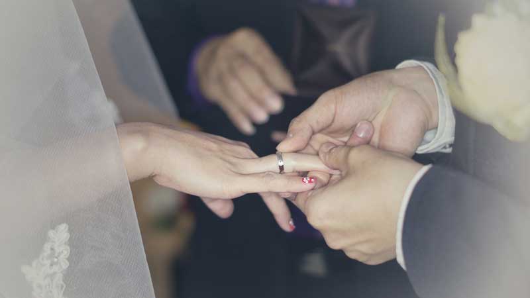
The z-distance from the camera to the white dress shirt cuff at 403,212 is 23.8 inches.
